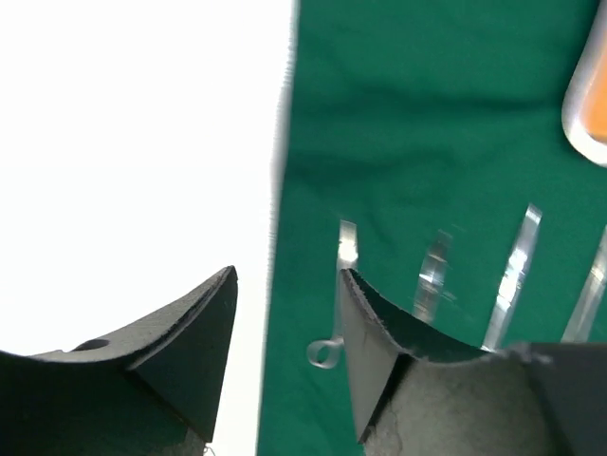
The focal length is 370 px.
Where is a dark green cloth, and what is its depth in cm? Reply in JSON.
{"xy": [427, 130], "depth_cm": 25.4}
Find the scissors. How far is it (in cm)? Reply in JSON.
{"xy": [348, 242], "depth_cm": 28.0}
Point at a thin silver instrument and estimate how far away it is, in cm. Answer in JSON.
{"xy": [519, 261], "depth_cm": 29.5}
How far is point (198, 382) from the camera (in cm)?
9.7
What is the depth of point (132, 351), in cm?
6.8
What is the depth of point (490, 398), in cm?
3.7
